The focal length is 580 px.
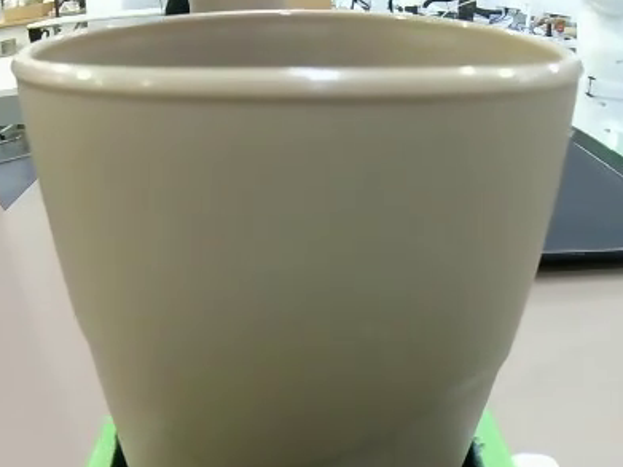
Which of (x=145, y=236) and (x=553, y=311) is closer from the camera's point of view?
(x=145, y=236)

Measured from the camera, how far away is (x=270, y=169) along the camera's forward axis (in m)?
0.056

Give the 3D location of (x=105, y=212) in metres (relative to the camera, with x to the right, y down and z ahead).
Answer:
(-0.023, -0.002, 0.062)

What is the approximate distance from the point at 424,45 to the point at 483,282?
0.196 ft

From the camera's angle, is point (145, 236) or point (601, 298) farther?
point (601, 298)

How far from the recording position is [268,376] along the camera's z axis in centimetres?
7.0

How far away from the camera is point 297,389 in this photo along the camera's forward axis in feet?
0.232

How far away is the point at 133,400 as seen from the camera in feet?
0.264

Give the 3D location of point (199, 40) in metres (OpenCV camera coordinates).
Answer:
(-0.023, -0.041, 0.117)

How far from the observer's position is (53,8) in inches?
141.26

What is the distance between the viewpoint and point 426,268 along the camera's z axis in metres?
0.065

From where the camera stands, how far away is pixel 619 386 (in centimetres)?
24.8

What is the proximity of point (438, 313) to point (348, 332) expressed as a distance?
12 mm

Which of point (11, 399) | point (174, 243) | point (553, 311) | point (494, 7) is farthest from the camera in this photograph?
point (494, 7)

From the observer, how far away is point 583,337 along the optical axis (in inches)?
11.23

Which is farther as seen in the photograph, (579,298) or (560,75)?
(579,298)

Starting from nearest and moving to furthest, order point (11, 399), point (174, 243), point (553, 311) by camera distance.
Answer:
point (174, 243)
point (11, 399)
point (553, 311)

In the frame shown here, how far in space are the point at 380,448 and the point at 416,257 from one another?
0.034 metres

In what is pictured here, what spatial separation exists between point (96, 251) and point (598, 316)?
12.17 inches

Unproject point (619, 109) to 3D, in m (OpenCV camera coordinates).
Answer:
(0.527, -0.211, 0.874)

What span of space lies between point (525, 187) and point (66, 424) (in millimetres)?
216

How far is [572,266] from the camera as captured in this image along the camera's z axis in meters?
0.354

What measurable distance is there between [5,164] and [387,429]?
11.211ft
